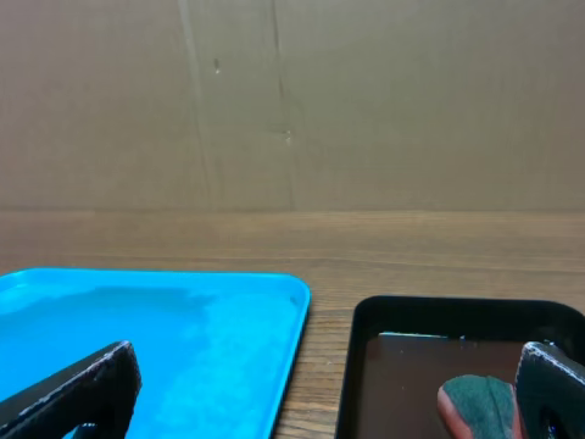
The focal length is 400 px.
the sponge at x=479, y=404 relative to the jaws, all three axes please
Answer: Go 0.103m to the right, 0.153m down and 0.117m forward.
